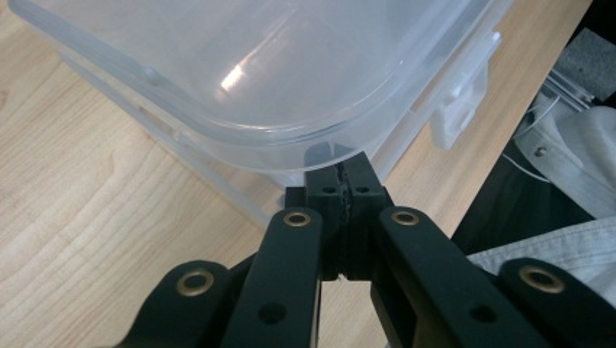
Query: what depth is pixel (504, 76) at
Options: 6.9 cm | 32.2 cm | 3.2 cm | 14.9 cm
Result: 32.2 cm
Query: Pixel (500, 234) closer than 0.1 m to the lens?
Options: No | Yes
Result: No
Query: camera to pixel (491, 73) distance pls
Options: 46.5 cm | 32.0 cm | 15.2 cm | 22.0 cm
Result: 32.0 cm
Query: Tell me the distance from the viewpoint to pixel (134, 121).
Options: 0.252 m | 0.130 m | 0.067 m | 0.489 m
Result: 0.252 m
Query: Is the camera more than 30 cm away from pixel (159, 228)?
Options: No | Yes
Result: No
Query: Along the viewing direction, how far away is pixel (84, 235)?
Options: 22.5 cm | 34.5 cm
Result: 22.5 cm
